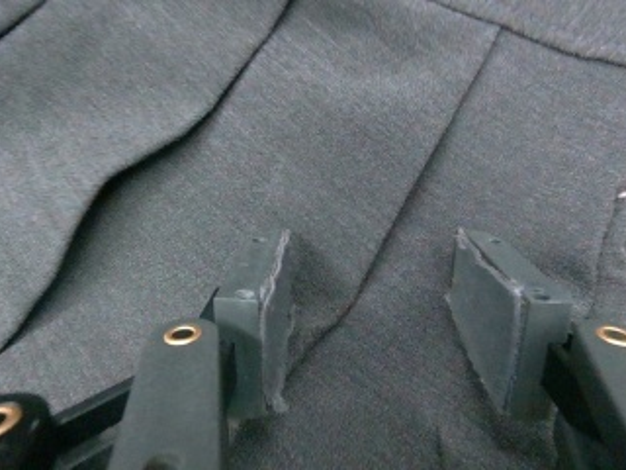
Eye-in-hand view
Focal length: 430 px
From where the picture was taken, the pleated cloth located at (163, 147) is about 146 millimeters away.
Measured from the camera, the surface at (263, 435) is 95 millimeters away.
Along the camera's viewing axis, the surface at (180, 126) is 142 millimeters out.
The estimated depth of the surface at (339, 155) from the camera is 123 millimeters.
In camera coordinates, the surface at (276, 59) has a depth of 149 millimeters.
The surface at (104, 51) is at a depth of 166 millimeters.
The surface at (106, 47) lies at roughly 166 millimeters from the camera.
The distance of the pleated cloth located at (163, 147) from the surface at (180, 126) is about 10 millimeters.
